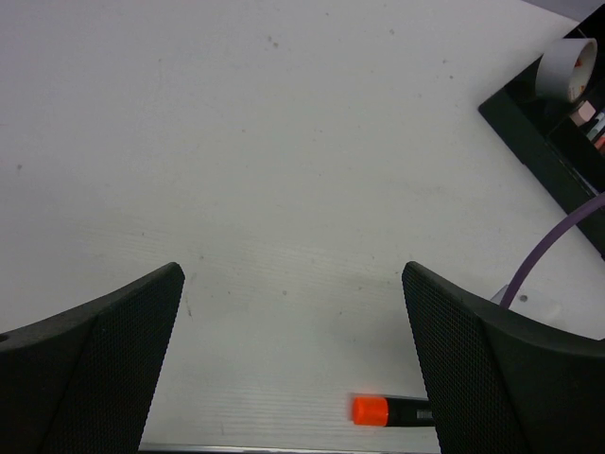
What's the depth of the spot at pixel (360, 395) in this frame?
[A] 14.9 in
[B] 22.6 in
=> [A] 14.9 in
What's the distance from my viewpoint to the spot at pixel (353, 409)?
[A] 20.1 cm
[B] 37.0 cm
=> [B] 37.0 cm
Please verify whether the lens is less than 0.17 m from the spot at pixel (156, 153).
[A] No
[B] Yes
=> [A] No
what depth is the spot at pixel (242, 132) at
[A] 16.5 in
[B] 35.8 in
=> [A] 16.5 in
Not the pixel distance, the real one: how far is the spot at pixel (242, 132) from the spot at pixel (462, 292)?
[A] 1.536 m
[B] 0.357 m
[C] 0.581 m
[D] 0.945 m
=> [B] 0.357 m
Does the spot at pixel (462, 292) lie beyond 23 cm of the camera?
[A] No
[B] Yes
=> [A] No
